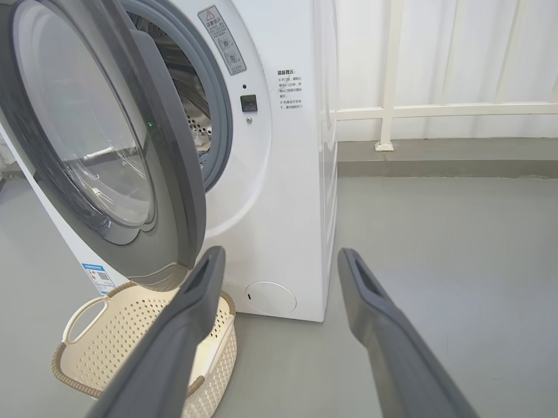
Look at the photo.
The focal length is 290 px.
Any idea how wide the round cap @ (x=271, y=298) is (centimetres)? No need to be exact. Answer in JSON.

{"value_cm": 10}

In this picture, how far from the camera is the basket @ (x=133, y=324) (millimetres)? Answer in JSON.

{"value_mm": 592}

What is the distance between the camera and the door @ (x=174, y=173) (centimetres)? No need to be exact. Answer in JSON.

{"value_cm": 24}

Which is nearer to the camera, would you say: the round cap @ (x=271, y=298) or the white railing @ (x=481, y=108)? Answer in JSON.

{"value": "round cap"}

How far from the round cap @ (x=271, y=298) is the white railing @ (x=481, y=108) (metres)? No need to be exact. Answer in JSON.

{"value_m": 1.03}

